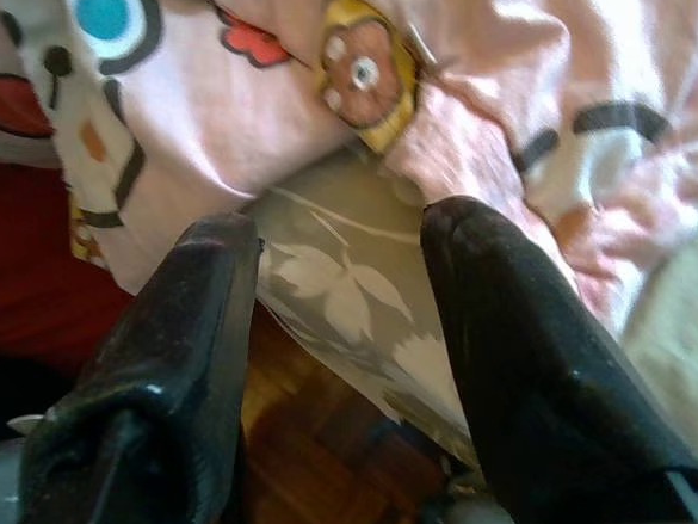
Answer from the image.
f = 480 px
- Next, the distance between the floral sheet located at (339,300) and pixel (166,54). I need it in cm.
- Somewhere around 16.4 centimeters.
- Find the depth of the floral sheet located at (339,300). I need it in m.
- Somewhere near 0.278 meters.
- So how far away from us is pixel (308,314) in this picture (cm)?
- Somewhere near 30.2 centimeters.
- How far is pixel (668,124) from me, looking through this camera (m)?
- I'd estimate 0.211 meters.
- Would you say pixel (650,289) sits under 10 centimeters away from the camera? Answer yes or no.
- No.
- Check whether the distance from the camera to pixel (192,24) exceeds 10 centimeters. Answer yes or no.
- Yes.
